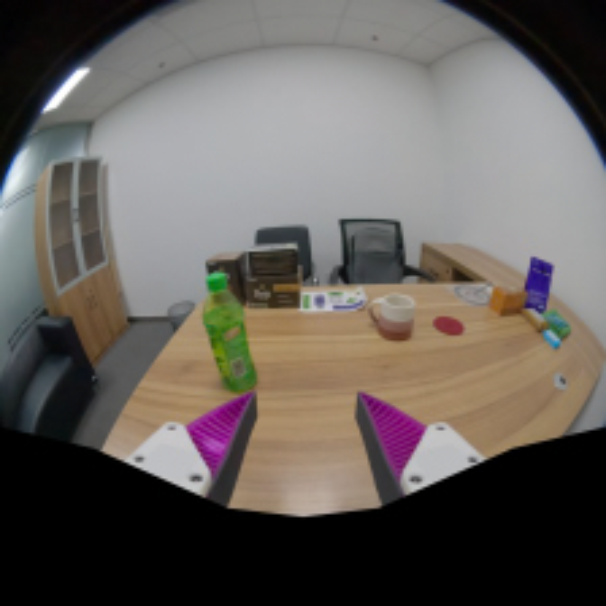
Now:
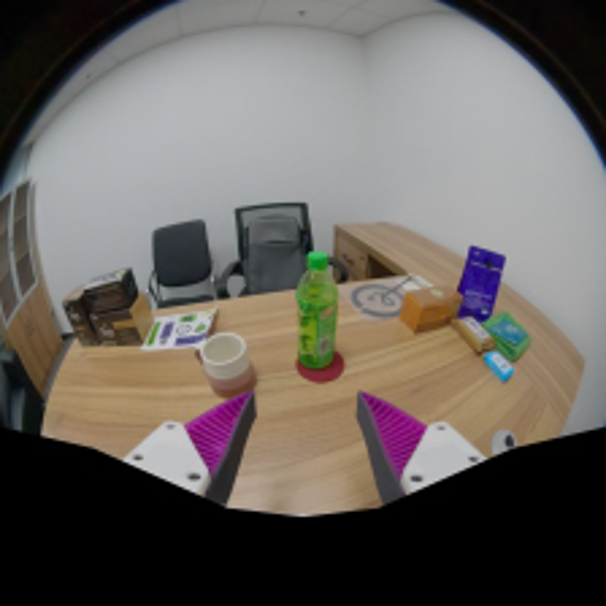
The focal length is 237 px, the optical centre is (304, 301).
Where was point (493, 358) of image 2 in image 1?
[548, 333]
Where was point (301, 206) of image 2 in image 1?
[395, 224]
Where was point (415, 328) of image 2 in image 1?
[499, 312]
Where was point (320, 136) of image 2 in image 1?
[406, 162]
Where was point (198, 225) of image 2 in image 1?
[302, 230]
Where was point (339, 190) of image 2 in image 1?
[422, 212]
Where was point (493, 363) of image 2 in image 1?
[548, 336]
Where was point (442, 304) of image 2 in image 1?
[516, 295]
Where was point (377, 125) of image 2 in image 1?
[451, 155]
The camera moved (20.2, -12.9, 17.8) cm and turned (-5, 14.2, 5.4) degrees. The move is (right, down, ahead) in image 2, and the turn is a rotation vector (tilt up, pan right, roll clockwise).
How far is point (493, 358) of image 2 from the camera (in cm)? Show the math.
Match in image 1: (548, 333)
Lens distortion: too large to triangulate
Estimated depth ≈ 36.3 cm
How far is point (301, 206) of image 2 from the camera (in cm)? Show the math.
Match in image 1: (395, 224)
Lens distortion: too large to triangulate
Estimated depth ≈ 128.9 cm
